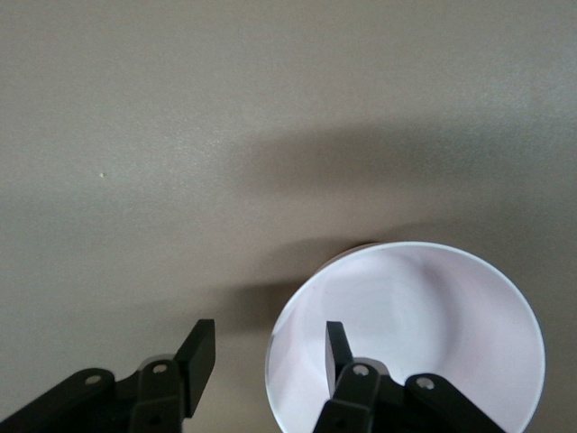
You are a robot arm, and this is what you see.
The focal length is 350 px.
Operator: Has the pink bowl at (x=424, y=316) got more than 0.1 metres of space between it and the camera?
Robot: yes
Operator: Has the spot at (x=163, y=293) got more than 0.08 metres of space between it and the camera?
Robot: yes
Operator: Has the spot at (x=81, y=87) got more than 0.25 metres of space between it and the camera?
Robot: no
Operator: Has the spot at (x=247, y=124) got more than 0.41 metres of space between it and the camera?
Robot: no
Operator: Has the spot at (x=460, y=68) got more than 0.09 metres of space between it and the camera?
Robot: yes
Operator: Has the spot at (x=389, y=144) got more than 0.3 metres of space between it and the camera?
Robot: no
